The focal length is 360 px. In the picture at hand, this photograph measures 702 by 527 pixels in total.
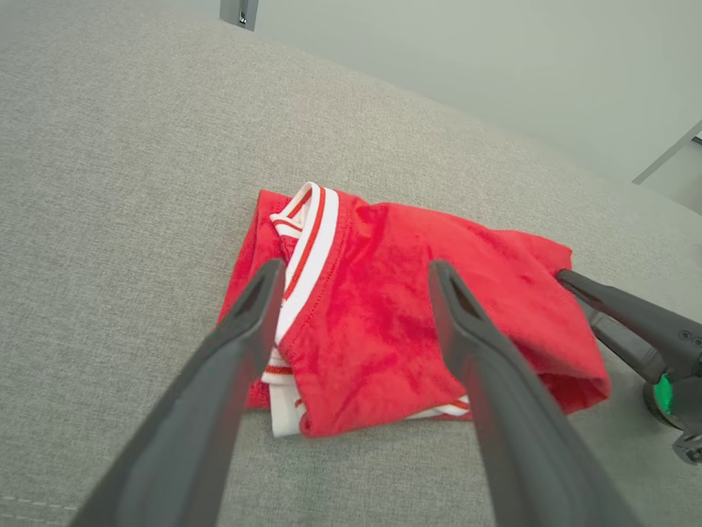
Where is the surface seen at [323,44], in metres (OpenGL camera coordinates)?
(-0.052, 0.415, -0.657)

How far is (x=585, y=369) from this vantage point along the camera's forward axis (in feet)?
0.60

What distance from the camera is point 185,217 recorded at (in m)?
0.21

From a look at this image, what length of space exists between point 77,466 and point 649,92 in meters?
0.96

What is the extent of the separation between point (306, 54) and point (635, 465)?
1.497ft

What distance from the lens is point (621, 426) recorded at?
0.786ft

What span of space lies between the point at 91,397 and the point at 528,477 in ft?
0.59

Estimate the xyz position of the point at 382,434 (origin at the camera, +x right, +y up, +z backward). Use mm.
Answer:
(17, -91, -191)

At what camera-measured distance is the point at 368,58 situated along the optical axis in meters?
0.67

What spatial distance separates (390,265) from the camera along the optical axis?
0.19 m

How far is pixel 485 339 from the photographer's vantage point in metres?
0.08

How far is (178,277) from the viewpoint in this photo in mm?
190

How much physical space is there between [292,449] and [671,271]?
417 mm

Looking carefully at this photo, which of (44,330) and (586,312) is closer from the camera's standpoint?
(44,330)

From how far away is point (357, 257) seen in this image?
0.19m

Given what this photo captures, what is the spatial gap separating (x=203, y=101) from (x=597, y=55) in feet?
2.34

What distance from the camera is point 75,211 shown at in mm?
189

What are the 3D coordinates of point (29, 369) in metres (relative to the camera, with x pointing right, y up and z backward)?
(-0.145, -0.048, -0.154)

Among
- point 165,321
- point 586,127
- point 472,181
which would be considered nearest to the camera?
point 165,321

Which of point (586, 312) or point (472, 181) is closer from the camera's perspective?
point (586, 312)

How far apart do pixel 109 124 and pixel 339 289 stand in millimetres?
193

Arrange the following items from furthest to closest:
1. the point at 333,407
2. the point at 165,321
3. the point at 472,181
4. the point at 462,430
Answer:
the point at 472,181
the point at 462,430
the point at 165,321
the point at 333,407

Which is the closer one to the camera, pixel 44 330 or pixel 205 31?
pixel 44 330
